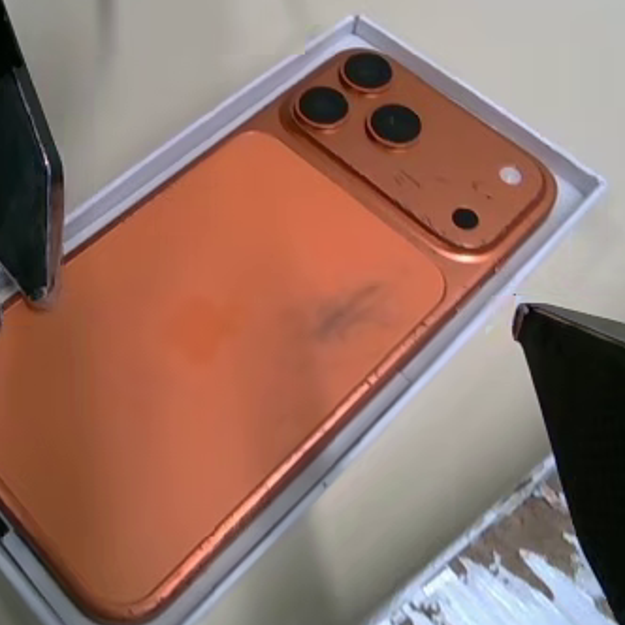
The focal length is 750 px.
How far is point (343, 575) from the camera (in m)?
0.156
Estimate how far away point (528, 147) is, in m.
0.219
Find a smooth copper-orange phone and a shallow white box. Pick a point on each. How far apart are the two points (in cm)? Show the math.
Smooth copper-orange phone: pixel (217, 358), depth ≈ 16.6 cm
Shallow white box: pixel (563, 183), depth ≈ 21.6 cm
Offset in the image plane ≈ 11.2 cm
Depth offset = 21.6 − 16.6 = 5.0 cm
Total distance = √(offset in the image plane² + depth offset²) = √(11.2² + 5.0²) = 12.3 cm
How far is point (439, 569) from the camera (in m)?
0.151
